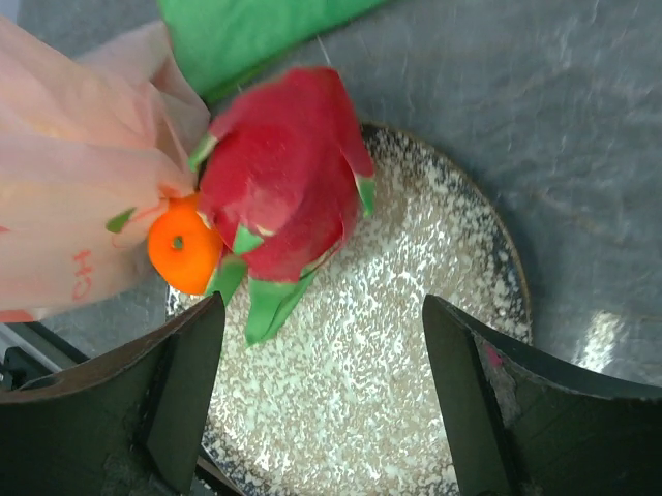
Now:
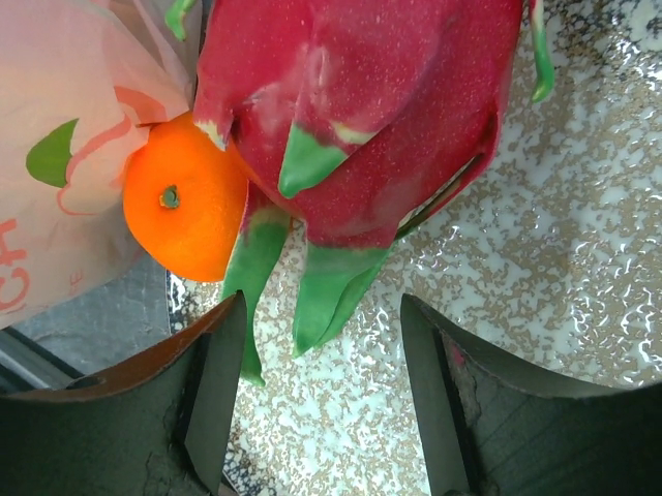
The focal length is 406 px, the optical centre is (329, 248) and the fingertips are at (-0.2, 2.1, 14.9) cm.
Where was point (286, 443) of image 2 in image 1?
[236, 410]
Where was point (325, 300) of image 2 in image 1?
[266, 312]
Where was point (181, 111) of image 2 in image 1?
[189, 194]
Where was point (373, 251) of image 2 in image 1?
[287, 284]
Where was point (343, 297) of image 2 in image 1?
[278, 311]
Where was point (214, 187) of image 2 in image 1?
[203, 240]
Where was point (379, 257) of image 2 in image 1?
[292, 288]
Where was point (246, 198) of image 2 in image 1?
[221, 249]
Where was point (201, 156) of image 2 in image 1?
[197, 222]
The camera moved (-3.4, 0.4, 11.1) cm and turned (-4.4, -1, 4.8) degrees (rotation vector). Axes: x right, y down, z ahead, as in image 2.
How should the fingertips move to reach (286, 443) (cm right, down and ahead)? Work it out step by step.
In image 1: (236, 410)
Lens distortion: small
With the camera's turn undone = (236, 410) rotated by (4.4, 1, -4.8) degrees = (258, 381)
Shift in y = 381 - 443 = -62 px
Pixels from centre = 381 - 248 = 133 px
Depth = (focal length * move down - pixels from centre * move ahead) / shift = (406 * 0.4 - 133 * 11.1) / (-62) = (162.4 - 1476.3) / (-62) = -1313.9 / (-62) = 21.2 cm
Right of the camera = (x - centre x) * depth / focal length = (286 - 329) * 21.2 / 406 = -2.2 cm
Down from the camera = (y - centre y) * depth / focal length = (443 - 248) * 21.2 / 406 = 10.2 cm
From the fingertips = (right, down, depth) - fingertips = (-2.2, 10.2, 21.2) - (-0.2, 2.1, 14.9) = (-2.0, 8.1, 6.3) cm
If I closed now, would that point be between the fingertips? no
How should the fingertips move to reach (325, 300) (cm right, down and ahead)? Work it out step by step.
In image 1: (266, 312)
Lens distortion: small
With the camera's turn undone = (266, 312) rotated by (4.4, 1, -4.8) degrees = (278, 285)
Shift in x = 278 - 325 = -47 px
Pixels from centre = 278 - 329 = -51 px
Depth = (focal length * move right - pixels from centre * move ahead) / shift = (406 * (-3.4) - (-51) * 11.1) / (-47) = (-1380.4 - (-566.1)) / (-47) = -814.3 / (-47) = 17.3 cm
Right of the camera = (x - centre x) * depth / focal length = (325 - 329) * 17.3 / 406 = -0.2 cm
Down from the camera = (y - centre y) * depth / focal length = (300 - 248) * 17.3 / 406 = 2.2 cm
From the fingertips = (right, down, depth) - fingertips = (-0.2, 2.2, 17.3) - (-0.2, 2.1, 14.9) = (0.0, 0.1, 2.4) cm
If I closed now, would that point be between the fingertips? no
